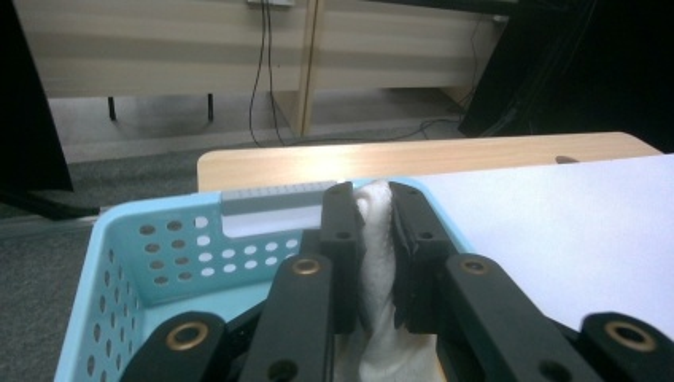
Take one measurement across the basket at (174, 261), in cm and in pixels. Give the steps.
True size ≈ 15.2 cm
Opposite edges: (70, 318), (322, 183)
Size in pixels = √((322 − 70)² + (318 − 183)²) = 286 px
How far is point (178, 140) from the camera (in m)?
1.454
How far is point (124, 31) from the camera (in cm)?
108.2
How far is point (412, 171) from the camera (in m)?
0.453
